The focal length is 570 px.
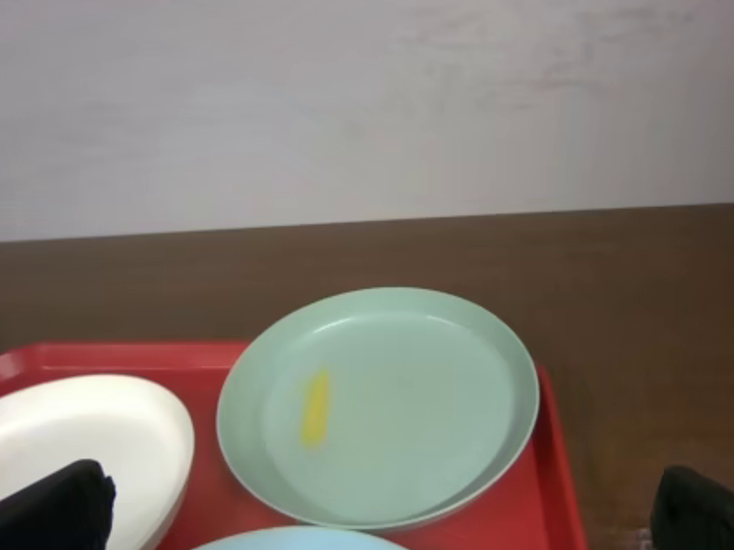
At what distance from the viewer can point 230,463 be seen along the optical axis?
30.3 cm

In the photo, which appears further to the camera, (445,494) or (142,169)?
(142,169)

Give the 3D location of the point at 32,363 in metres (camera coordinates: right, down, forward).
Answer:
(-0.255, 0.068, 0.435)

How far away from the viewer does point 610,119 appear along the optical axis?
0.556m

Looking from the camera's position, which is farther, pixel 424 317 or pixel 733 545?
pixel 424 317

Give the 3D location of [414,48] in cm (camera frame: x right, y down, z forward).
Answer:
(4.6, -21.9, 55.0)

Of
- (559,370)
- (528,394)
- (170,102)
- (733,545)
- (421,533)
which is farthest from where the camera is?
(170,102)

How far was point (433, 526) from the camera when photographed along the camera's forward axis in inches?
10.97

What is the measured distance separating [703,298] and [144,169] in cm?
56.3

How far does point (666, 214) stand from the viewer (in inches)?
22.17

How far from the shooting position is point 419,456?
1.034ft

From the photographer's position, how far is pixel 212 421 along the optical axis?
365 mm

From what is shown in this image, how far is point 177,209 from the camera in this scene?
65.6cm

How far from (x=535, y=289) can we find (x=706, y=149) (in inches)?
10.14

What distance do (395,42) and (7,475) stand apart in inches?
18.47

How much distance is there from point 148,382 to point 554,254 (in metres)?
0.355

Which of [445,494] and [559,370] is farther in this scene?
[559,370]

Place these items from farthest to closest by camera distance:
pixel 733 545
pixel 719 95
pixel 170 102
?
1. pixel 170 102
2. pixel 719 95
3. pixel 733 545

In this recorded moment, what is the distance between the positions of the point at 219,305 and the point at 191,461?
20.7 centimetres

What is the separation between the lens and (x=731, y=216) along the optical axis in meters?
0.549

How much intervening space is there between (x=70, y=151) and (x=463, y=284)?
0.460 meters

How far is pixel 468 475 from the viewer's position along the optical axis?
0.983ft

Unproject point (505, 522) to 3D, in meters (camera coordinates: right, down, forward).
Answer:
(0.068, 0.122, 0.275)
